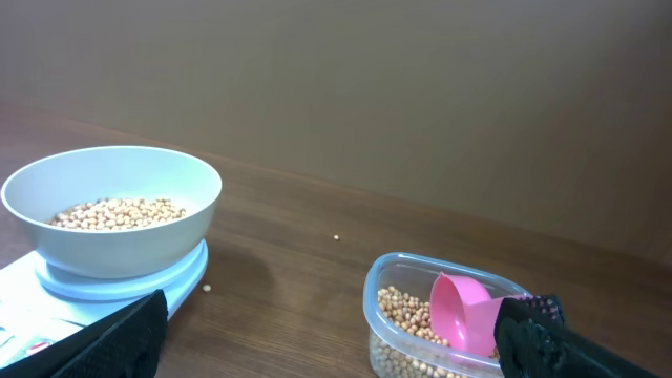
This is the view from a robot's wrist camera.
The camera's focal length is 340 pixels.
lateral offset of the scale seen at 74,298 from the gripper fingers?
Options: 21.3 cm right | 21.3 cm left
21.3 cm left
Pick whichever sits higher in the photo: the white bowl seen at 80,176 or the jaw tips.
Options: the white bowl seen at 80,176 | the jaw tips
the white bowl seen at 80,176
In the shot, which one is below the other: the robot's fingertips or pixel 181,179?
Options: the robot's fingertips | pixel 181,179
the robot's fingertips
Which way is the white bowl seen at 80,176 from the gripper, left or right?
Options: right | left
left
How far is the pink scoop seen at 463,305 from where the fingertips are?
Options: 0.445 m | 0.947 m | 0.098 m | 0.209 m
0.209 m
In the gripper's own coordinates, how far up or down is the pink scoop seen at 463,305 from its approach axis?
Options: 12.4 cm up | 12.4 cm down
12.4 cm down
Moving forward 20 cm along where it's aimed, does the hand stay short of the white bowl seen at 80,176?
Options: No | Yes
Yes
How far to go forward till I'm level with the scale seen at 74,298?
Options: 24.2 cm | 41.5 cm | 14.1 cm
14.1 cm
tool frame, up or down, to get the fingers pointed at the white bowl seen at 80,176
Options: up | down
down
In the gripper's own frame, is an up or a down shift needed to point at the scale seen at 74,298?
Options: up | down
down
